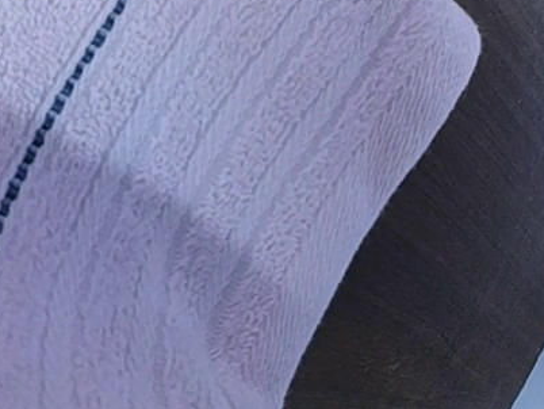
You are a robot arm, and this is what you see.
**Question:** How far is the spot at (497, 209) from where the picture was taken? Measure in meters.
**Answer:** about 0.185 m

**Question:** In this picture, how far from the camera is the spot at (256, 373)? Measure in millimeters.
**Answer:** about 124 mm

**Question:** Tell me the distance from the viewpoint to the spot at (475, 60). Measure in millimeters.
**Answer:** about 157 mm

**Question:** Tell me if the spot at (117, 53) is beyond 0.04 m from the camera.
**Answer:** yes

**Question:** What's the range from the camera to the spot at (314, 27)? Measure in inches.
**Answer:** about 4.7 in

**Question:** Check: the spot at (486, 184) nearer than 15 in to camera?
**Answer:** yes

